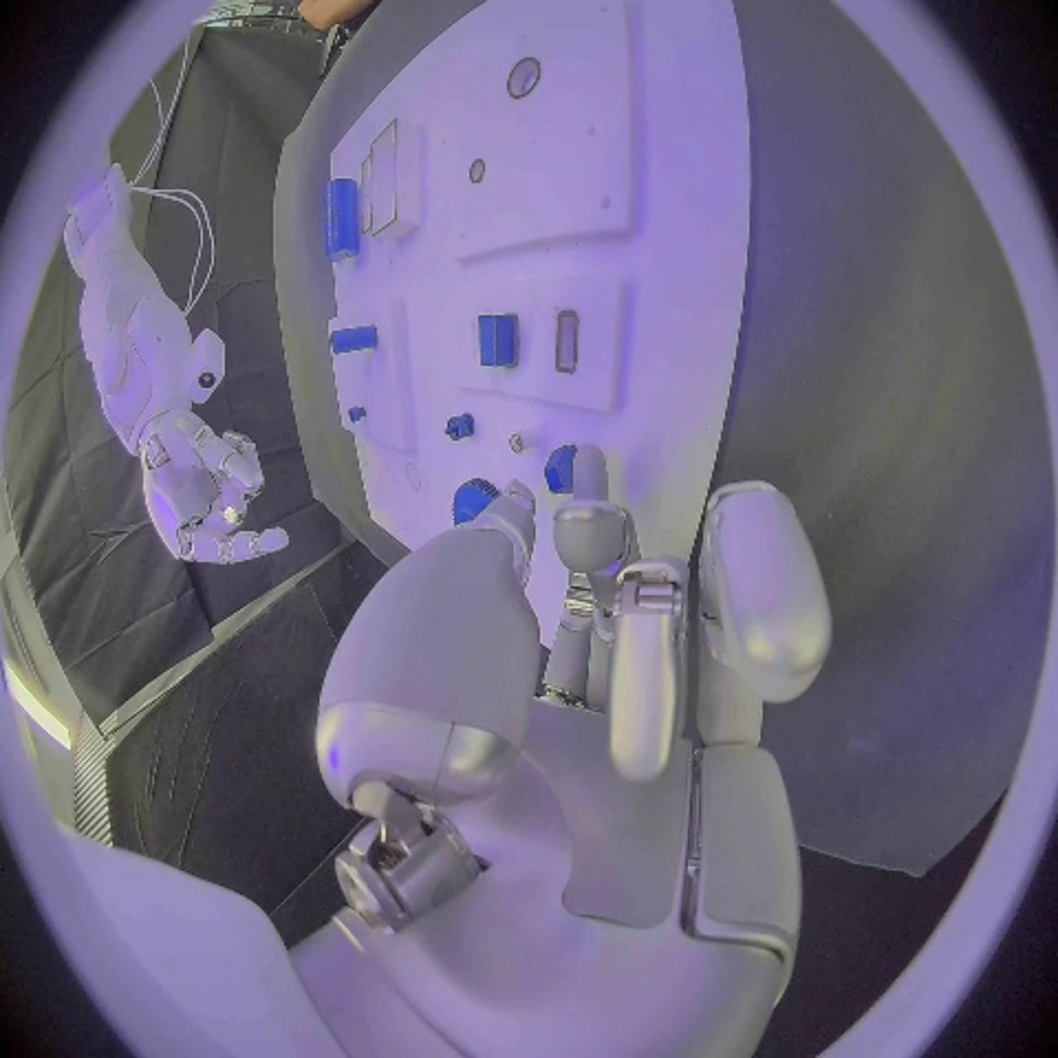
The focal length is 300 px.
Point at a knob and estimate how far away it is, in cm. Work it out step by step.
Location: (468, 501)
Endpoints: (454, 516), (488, 482)
Apparent size = sqrt((488 - 454)**2 + (516 - 482)**2) = 48 px
Physical size ~ 3.5 cm
Distance = focal length * physical size / apparent size = 300 * 3.5 / 48 = 21.9 cm
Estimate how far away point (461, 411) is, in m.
0.202
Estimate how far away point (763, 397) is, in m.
0.106
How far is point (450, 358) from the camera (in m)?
0.183
